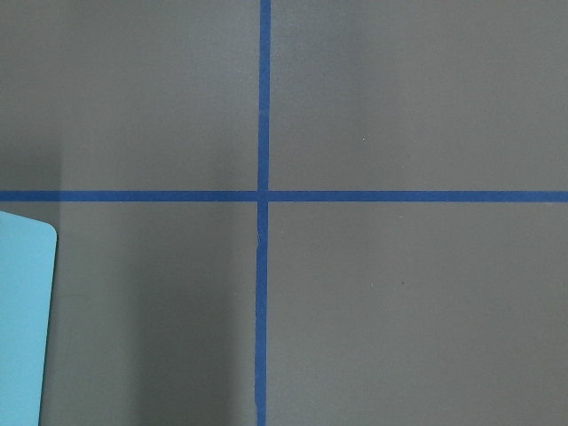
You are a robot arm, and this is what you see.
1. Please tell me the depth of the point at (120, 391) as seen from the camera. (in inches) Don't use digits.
fourteen inches
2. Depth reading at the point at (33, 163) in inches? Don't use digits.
fifteen inches
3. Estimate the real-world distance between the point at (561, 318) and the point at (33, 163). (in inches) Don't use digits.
twenty inches
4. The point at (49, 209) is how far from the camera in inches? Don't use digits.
fifteen inches
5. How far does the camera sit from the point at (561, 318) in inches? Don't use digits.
fourteen inches
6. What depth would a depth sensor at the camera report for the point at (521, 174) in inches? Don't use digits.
fifteen inches
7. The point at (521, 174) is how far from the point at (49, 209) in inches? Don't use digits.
seventeen inches
